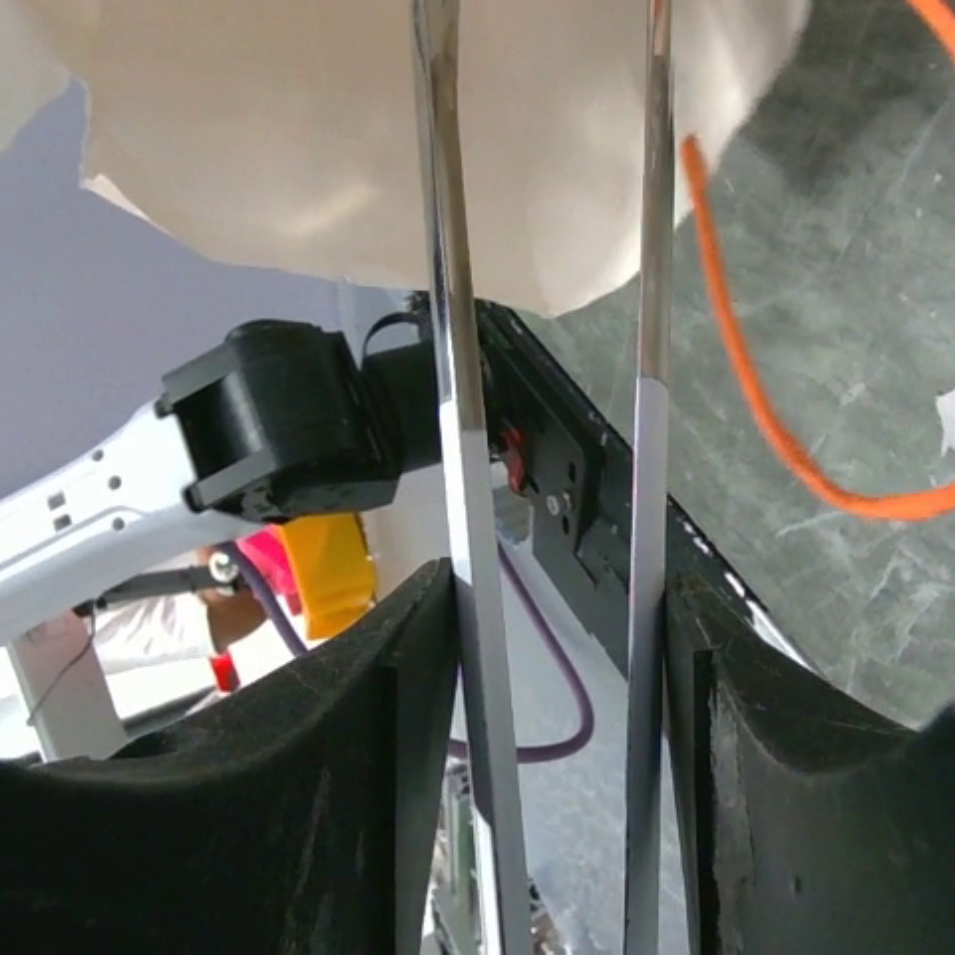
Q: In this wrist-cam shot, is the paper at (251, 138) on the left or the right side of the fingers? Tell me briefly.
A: The paper at (251, 138) lies to the gripper's left.
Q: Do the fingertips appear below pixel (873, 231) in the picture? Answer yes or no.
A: Yes.
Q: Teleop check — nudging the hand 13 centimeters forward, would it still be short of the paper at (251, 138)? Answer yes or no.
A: No.
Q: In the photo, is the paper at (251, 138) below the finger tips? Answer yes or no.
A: No.
